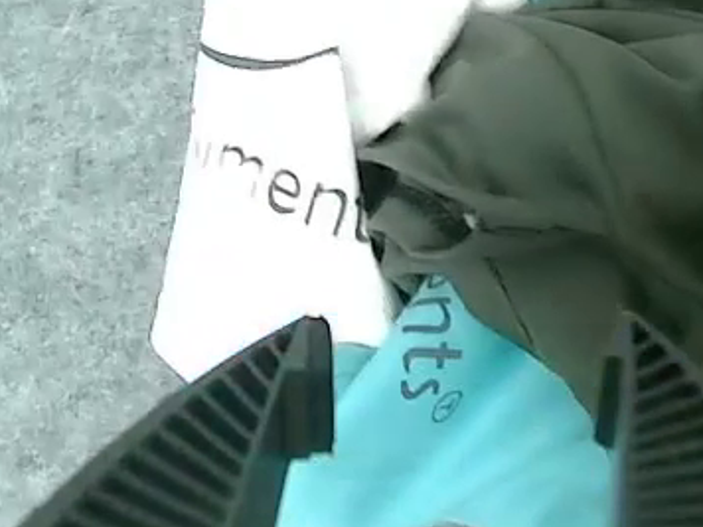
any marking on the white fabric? Yes, it has dark printed letters, with "ment" readable.
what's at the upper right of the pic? crumpled dark olive cloth
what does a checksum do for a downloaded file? It lets you check that the file wasn't corrupted or changed.
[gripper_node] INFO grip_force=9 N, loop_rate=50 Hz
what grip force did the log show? The log shows a grip force of 9 N.
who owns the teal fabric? can't tell from a photo
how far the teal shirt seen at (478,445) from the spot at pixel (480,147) 0.086 m
